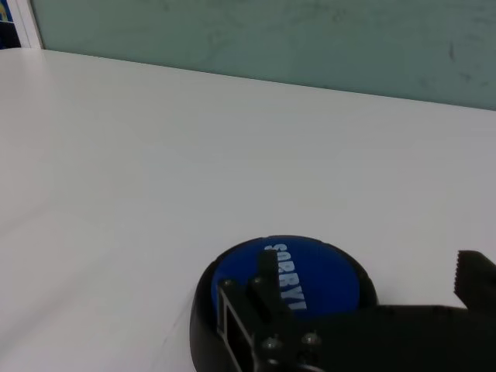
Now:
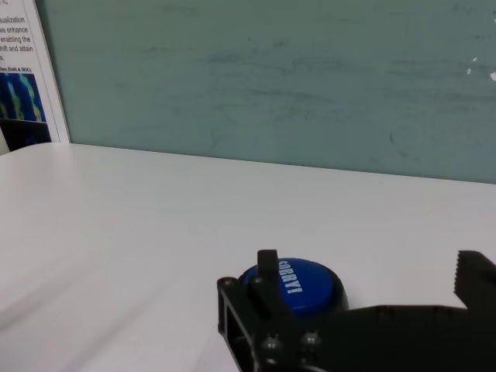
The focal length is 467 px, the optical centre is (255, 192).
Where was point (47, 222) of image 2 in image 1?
out of view
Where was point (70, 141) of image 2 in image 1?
[42, 46]
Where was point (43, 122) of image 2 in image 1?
[10, 21]
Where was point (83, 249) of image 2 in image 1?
[13, 192]
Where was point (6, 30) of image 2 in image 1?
out of view
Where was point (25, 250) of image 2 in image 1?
out of view
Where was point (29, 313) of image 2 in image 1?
out of view
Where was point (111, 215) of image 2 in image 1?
[64, 145]
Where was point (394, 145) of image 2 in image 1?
[454, 62]
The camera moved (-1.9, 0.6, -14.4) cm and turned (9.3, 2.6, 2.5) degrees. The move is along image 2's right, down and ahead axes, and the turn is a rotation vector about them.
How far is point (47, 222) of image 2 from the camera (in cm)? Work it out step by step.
In image 1: out of view, so can't triangulate
Estimated depth ≈ 54.6 cm
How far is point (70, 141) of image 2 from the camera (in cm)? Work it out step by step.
In image 1: (42, 46)
Lens distortion: small
Corrected for the turn = (42, 46) rotated by (-9.3, -2.6, -2.5) degrees = (19, 133)
Shift in x = 19 - 70 = -51 px
Pixels from centre = 19 - 255 = -236 px
Depth = (focal length * move right - pixels from centre * move ahead) / shift = (467 * (-1.9) - (-236) * (-14.4)) / (-51) = (-887.3 - 3398.4) / (-51) = -4285.7 / (-51) = 84.0 cm
